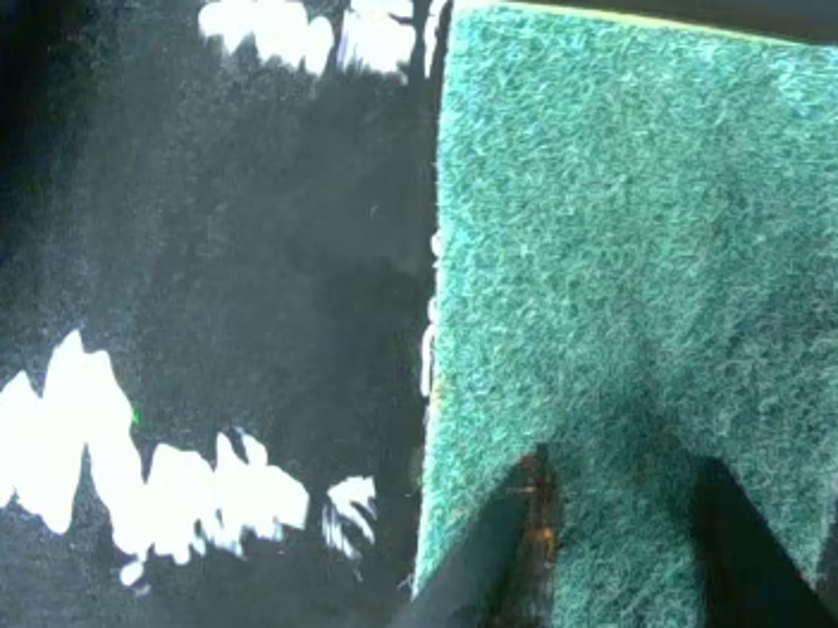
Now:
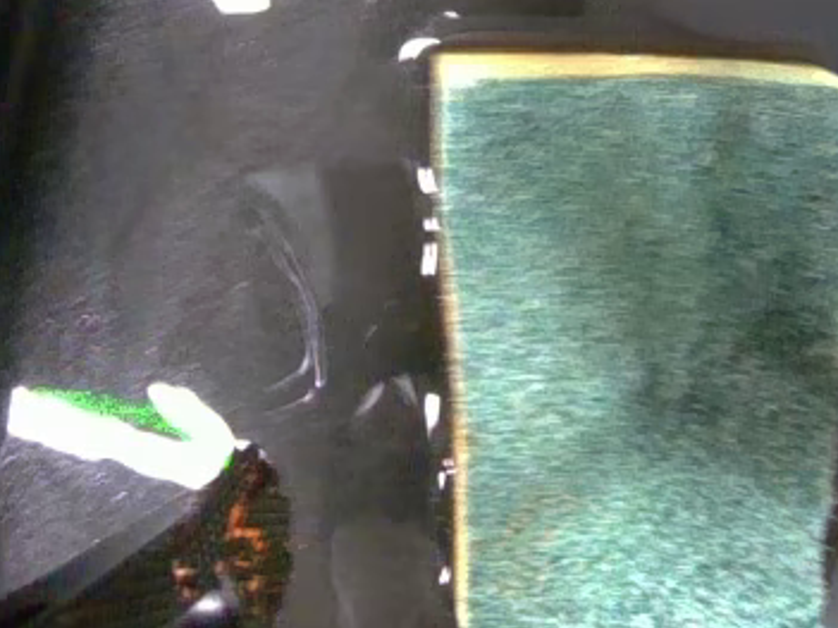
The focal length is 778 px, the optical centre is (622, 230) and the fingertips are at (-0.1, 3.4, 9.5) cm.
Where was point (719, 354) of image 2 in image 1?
[717, 334]
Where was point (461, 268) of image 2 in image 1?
[449, 199]
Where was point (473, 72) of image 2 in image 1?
[487, 2]
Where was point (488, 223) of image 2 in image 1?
[481, 154]
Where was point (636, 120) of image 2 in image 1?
[649, 68]
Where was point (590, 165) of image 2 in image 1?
[596, 109]
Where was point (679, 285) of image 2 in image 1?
[683, 254]
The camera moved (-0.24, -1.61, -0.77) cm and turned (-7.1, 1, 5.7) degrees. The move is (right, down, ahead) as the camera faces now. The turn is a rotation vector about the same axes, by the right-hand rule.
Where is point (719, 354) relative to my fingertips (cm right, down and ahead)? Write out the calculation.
In image 1: (717, 334)
Lens distortion: small
Without the rotation = (717, 334) rotated by (7.1, -1, -5.7) degrees = (708, 228)
Shift in y = 228 − 354 = -126 px
Pixels from centre = 228 − 230 = -2 px
Depth = (focal length × move down − pixels from centre × move ahead) / shift = (778 × (-1.61) − (-2) × (-0.77)) / (-126) = (-1252.58 − 1.54) / (-126) = -1254.12 / (-126) = 10.0 cm
Right of the camera = (x − centre x) × depth / focal length = (719 − 622) × 10.0 / 778 = 1.2 cm
Down from the camera = (y − centre y) × depth / focal length = (354 − 230) × 10.0 / 778 = 1.6 cm
Offset = (right, down, depth) − fingertips = (1.2, 1.6, 10.0) − (-0.1, 3.4, 9.5) = (1.3, -1.8, 0.5) cm
Between the fingers? maybe
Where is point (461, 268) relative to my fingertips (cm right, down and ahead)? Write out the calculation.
In image 1: (449, 199)
Lens distortion: small
Without the rotation = (449, 199) rotated by (7.1, -1, -5.7) degrees = (426, 120)
Shift in y = 120 − 268 = -148 px
Pixels from centre = 120 − 230 = -110 px
Depth = (focal length × move down − pixels from centre × move ahead) / shift = (778 × (-1.61) − (-110) × (-0.77)) / (-148) = (-1252.58 − 84.7) / (-148) = -1337.28 / (-148) = 9.0 cm
Right of the camera = (x − centre x) × depth / focal length = (461 − 622) × 9.0 / 778 = -1.9 cm
Down from the camera = (y − centre y) × depth / focal length = (268 − 230) × 9.0 / 778 = 0.4 cm
Offset = (right, down, depth) − fingertips = (-1.9, 0.4, 9.0) − (-0.1, 3.4, 9.5) = (-1.8, -3.0, -0.5) cm
Between the fingers? no
